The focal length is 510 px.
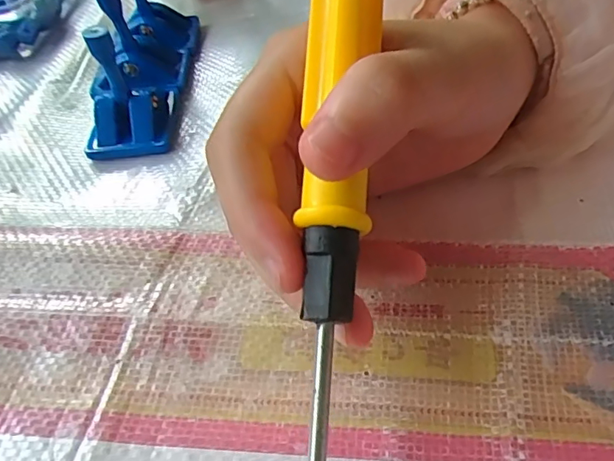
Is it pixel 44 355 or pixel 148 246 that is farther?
pixel 148 246

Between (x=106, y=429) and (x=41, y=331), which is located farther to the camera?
(x=41, y=331)

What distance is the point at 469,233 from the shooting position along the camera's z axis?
0.568 feet

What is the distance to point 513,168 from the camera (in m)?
0.186

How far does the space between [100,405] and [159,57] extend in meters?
0.176

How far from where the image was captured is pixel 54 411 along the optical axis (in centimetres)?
15.1

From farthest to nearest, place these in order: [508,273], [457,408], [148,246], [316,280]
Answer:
[148,246]
[508,273]
[457,408]
[316,280]

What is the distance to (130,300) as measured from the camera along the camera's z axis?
6.76 inches

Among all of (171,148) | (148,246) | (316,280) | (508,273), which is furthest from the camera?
(171,148)

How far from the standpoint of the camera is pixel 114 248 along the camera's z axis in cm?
18.5

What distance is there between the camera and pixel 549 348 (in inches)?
5.54

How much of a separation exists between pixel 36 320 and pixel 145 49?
0.147 metres

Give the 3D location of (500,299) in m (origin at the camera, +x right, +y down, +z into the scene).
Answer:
(0.061, 0.022, 0.154)

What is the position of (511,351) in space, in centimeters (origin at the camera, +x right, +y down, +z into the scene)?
(6.0, 3.5, 14.2)

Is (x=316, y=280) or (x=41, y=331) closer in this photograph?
(x=316, y=280)

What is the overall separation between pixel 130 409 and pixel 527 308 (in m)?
0.120

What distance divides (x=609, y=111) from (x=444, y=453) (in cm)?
13.0

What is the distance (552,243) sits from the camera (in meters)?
0.166

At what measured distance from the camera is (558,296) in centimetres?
15.3

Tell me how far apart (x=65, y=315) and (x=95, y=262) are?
2.1 centimetres

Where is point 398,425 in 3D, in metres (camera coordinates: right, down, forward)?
(0.025, 0.053, 0.133)

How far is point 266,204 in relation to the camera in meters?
0.118
